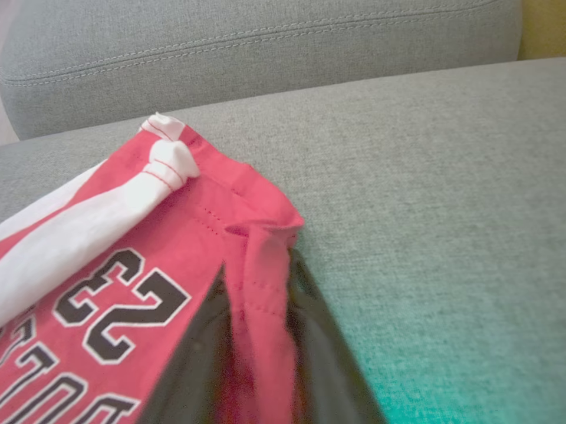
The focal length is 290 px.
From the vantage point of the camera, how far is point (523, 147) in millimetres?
121

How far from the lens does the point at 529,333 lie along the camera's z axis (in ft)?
0.277

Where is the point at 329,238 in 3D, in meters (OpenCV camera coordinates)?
(0.016, 0.010, 0.104)

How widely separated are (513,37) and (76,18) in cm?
41.5

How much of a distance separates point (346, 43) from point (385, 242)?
229 mm

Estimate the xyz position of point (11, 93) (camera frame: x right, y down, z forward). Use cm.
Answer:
(-27.1, -12.0, 27.0)

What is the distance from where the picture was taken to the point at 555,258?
0.315ft

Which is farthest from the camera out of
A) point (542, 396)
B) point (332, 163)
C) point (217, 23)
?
point (217, 23)

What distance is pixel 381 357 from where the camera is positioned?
3.35 inches

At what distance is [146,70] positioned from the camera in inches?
10.56

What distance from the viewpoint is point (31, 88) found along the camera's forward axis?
26.9 centimetres

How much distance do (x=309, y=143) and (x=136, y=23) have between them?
245 millimetres

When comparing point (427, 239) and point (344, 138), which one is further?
point (344, 138)

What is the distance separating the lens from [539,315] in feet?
0.285

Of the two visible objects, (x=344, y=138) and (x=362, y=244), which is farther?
(x=344, y=138)

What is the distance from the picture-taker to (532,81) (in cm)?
14.4

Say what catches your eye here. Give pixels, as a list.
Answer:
- red hem (261, 235)
